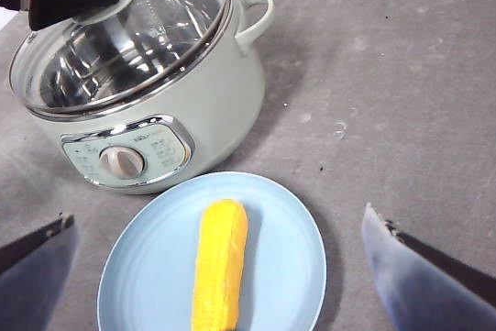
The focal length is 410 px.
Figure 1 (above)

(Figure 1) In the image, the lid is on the left.
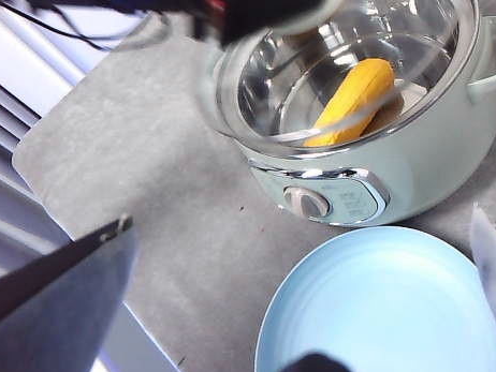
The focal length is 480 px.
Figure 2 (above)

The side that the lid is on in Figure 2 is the right.
